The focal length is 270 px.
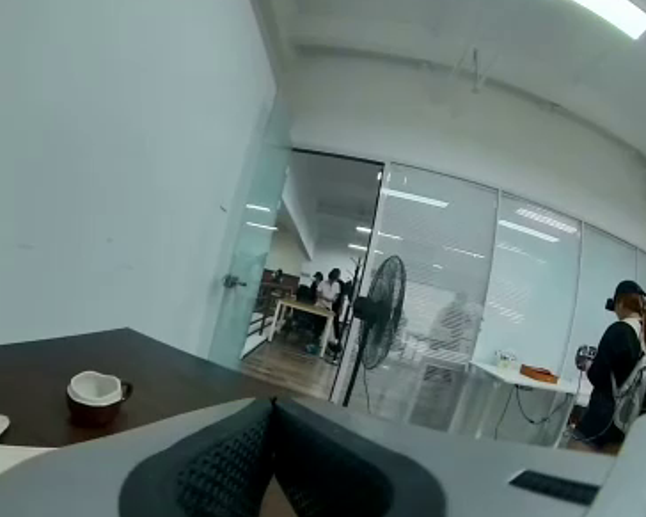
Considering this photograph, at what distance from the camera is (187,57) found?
87.1cm

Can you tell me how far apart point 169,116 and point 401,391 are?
115.07 inches

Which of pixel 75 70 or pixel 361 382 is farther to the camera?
pixel 361 382

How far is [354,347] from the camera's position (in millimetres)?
2555

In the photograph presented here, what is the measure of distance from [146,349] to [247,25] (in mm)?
1778

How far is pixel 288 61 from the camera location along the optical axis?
2.667 meters

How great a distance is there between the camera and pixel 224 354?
6.278ft

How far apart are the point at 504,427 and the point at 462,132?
2.943 m

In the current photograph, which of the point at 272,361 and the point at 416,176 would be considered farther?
the point at 272,361

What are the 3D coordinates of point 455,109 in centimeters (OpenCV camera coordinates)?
(153.1, -166.9, 277.0)

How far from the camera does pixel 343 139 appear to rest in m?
2.739

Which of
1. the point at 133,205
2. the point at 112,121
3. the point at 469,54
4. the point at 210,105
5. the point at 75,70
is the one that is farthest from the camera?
the point at 469,54

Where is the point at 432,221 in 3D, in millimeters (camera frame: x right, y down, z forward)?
(1107, -378, 2690)

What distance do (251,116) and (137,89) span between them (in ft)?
3.496

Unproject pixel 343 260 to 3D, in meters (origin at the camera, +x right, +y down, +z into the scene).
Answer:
(0.275, 0.023, 3.611)

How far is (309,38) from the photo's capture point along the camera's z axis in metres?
2.482

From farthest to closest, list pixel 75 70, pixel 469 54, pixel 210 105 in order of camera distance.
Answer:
1. pixel 469 54
2. pixel 210 105
3. pixel 75 70

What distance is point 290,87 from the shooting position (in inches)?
109.62

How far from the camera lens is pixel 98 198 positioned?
64.0 cm

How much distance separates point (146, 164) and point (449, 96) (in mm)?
3245

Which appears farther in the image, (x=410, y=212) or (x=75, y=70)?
(x=410, y=212)

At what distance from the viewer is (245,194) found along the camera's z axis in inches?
73.80

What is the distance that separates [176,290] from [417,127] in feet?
9.266
